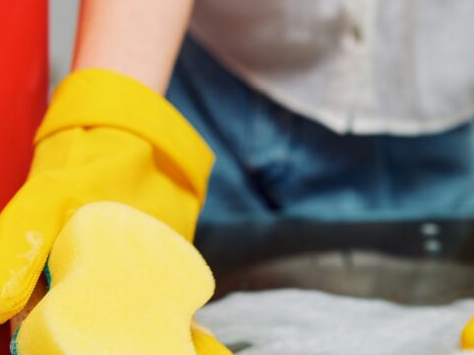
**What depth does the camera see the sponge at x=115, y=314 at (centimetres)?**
92.4 cm

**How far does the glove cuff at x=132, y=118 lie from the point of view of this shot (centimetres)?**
107.5 cm

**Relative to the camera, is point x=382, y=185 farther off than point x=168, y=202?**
yes

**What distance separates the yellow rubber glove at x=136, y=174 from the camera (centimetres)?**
106.9 cm

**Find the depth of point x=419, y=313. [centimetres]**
114.2 cm

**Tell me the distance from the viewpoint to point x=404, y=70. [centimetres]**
135.1 cm

